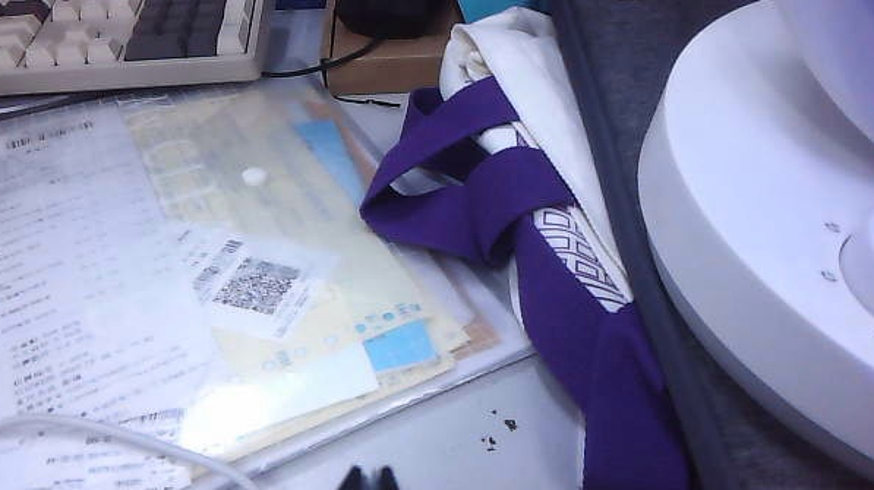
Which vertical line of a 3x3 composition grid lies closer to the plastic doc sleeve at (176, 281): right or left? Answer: left
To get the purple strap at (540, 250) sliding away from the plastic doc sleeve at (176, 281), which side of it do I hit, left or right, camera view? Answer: left
